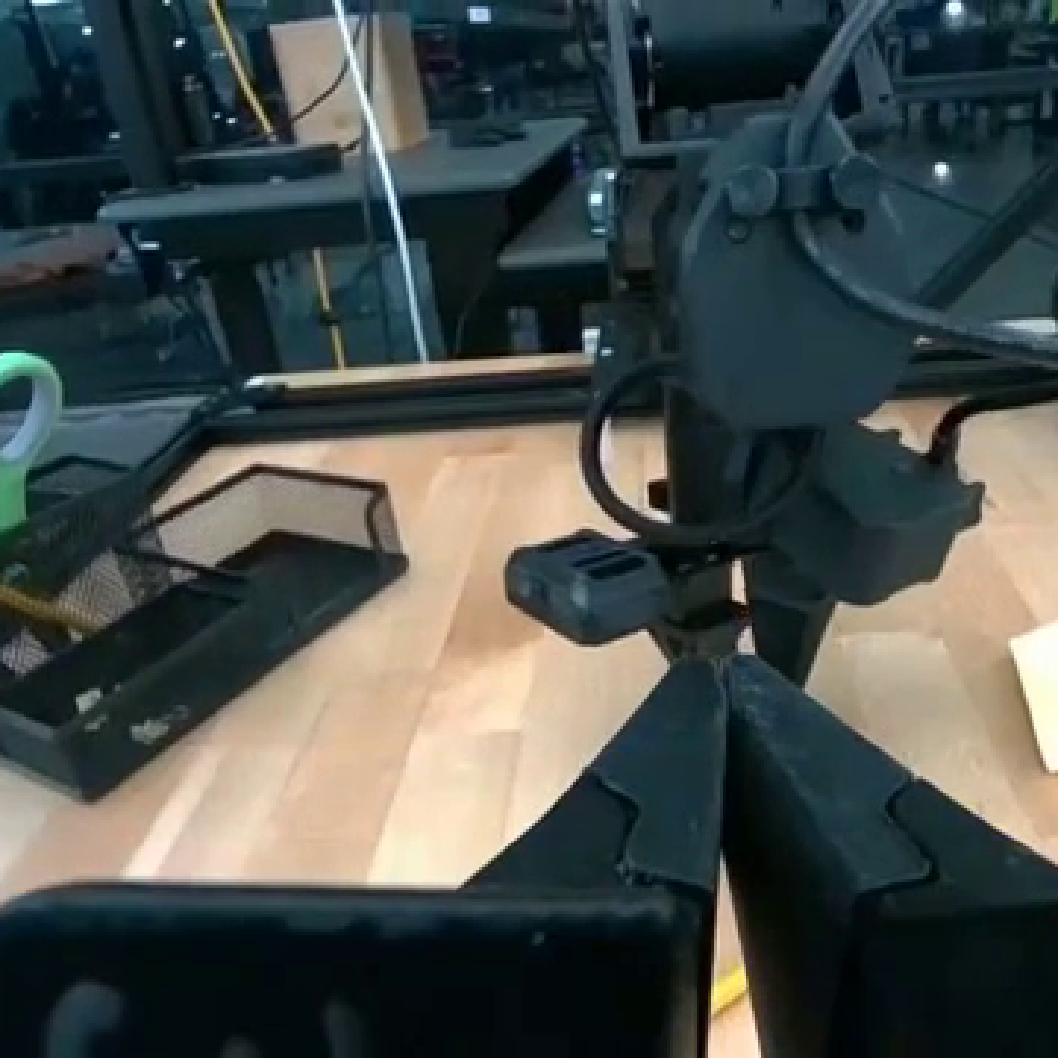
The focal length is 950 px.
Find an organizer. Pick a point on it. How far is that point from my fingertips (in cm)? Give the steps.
Where the fingertips would meet: at (711, 705), depth ≈ 11.0 cm
Organizer: at (89, 630), depth ≈ 44.4 cm
Ahead = object depth - fingertip depth = 44.4 - 11.0 = 33.4 cm
Right of the fingertips ≈ -26.1 cm
Down from the fingertips ≈ 2.4 cm
Distance = √(ahead² + right² + down²) = √(33.4² + (-26.1)² + 2.4²) = 42.5 cm
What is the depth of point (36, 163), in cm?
307.5
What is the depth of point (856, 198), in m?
0.231
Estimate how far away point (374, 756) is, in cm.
39.7
